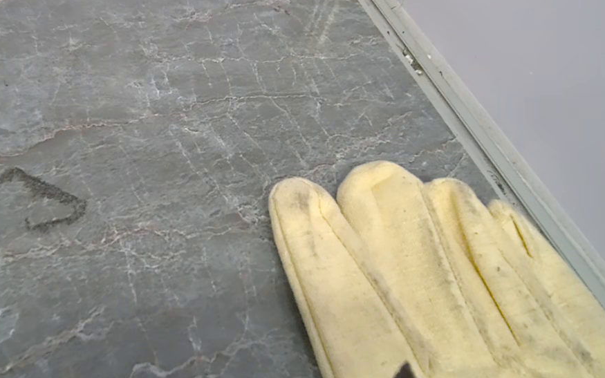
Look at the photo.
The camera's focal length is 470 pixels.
Not the pixel distance, the real one: how far is pixel x=399, y=1 from pixel x=354, y=13 (cm)?
12.7 cm
Which is the far one, pixel x=483, y=13 or pixel x=39, y=202?
Pixel x=483, y=13
Depth of pixel x=577, y=19 from the viewer (cm)?
32.5 cm
What distance is pixel x=354, y=13 from the camera at (cm)?
34.4 cm
pixel x=253, y=159 vs pixel x=420, y=19, which is further away
Pixel x=420, y=19
From the camera, how far is pixel x=399, y=1 (cm)?
45.2 cm
Quick check: how far is pixel x=253, y=159 from pixel x=577, y=19 (cm)?
22.3 cm
